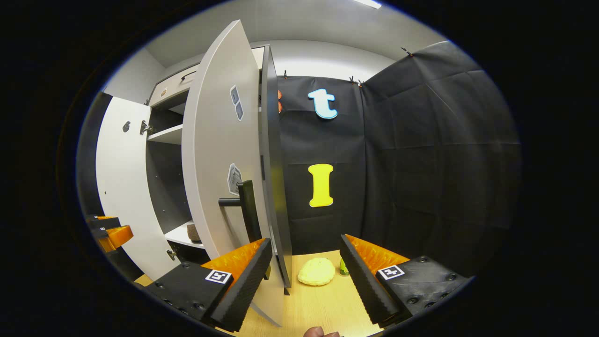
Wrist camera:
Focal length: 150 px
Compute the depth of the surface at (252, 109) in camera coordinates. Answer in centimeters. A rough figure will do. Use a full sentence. The estimated depth of the surface at (252, 109) from the camera is 29 centimeters.
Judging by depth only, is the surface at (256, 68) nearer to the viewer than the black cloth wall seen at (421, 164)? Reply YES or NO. YES.
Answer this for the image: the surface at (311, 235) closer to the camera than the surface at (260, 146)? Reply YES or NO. NO.
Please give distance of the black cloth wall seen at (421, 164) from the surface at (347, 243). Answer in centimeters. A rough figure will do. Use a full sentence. The estimated distance from the surface at (347, 243) to the black cloth wall seen at (421, 164) is 71 centimeters.
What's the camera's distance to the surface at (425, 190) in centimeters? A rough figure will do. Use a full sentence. The surface at (425, 190) has a depth from the camera of 53 centimeters.
